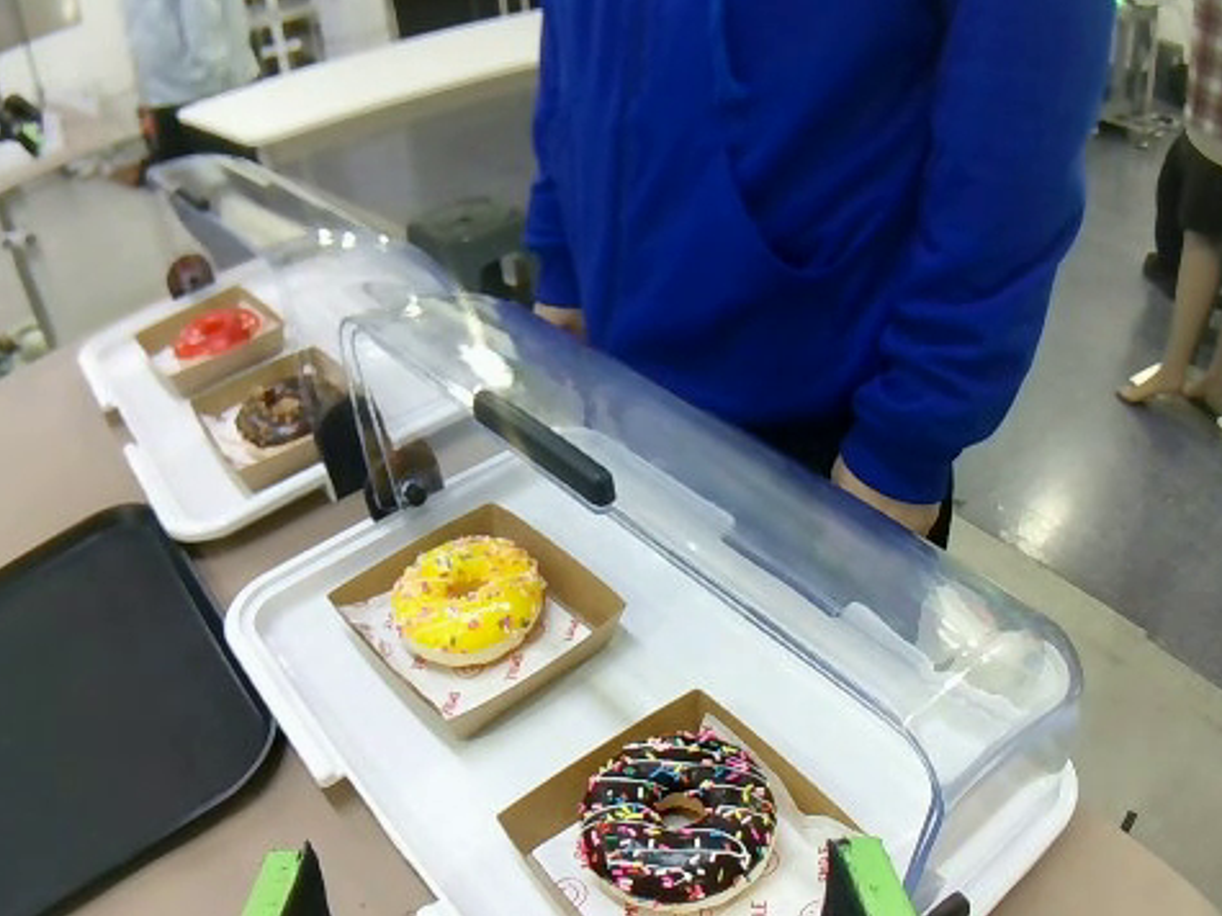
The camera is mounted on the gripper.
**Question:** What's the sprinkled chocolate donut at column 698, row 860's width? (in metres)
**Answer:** 0.093

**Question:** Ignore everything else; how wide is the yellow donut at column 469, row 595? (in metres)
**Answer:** 0.091

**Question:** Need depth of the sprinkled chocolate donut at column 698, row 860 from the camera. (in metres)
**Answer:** 0.410

